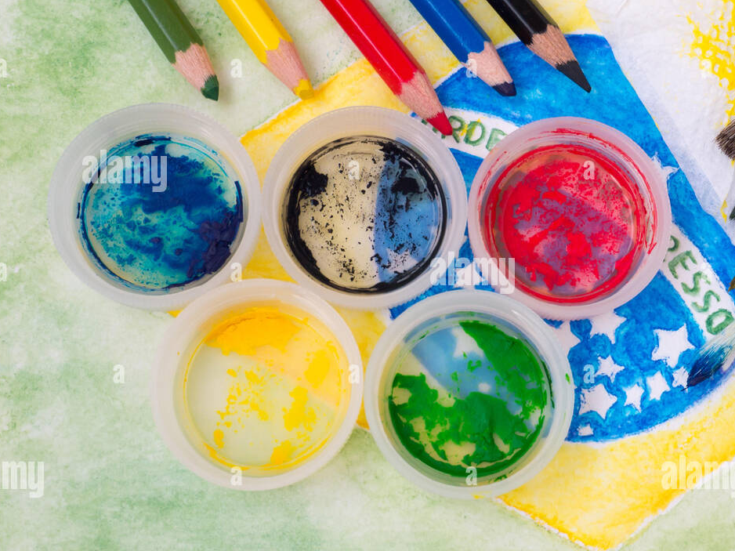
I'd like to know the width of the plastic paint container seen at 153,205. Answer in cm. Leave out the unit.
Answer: 3.7
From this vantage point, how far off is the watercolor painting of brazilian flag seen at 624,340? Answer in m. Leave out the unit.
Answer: 0.161
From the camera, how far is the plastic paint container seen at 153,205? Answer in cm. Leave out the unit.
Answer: 15.9
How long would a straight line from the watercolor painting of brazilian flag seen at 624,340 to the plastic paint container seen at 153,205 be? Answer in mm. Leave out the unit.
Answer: 86
